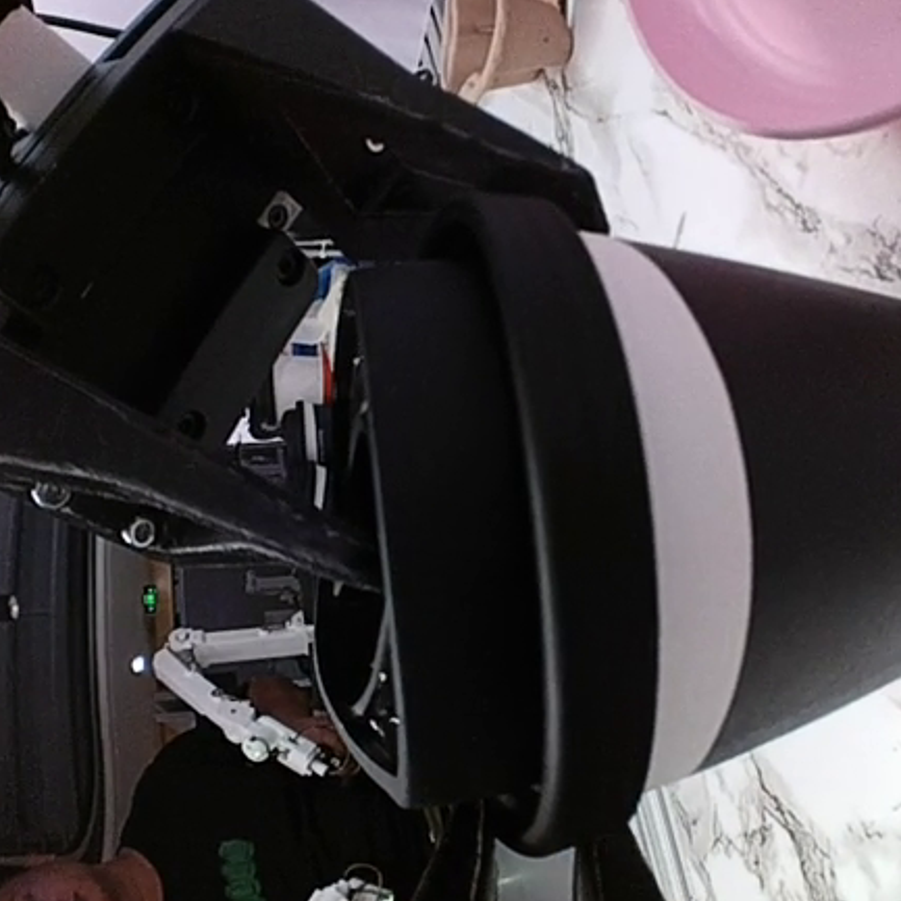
Query: How would you describe where the pink plate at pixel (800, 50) is, relative to the fingers, on all three gripper axes? No need to be exact.
Result: right by 0.07 m; up by 0.11 m; forward by 0.13 m
